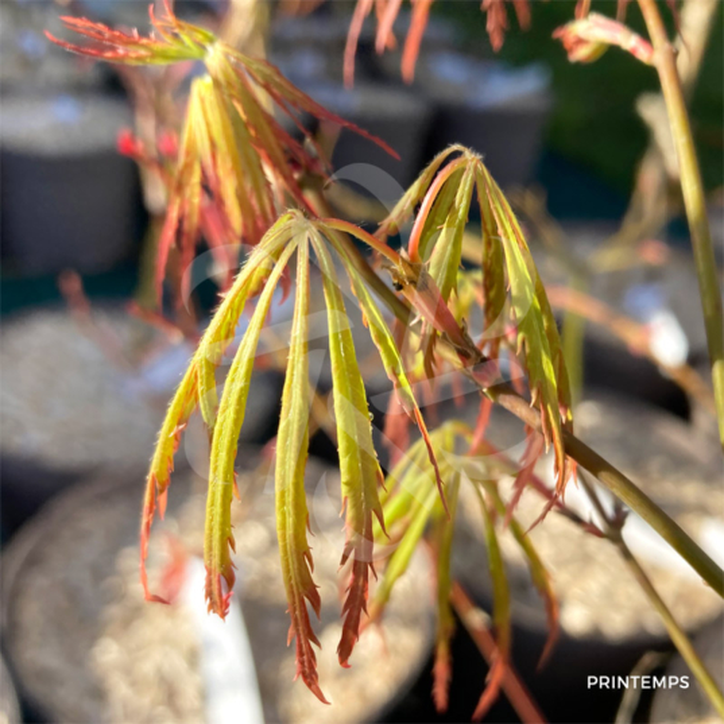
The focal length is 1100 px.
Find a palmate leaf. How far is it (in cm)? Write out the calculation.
Location: (291, 426)
Edges: (291, 212), (308, 685)
Apparent size = sqrt((308 - 291)^2 + (685 - 212)^2) = 473 px
Actual size: about 5.5 cm
Depth = focal length * actual size / apparent size = 1100 * 5.5 / 473 = 12.8 cm
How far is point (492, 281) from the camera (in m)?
0.144
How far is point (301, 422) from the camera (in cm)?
12.7
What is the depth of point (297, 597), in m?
0.127
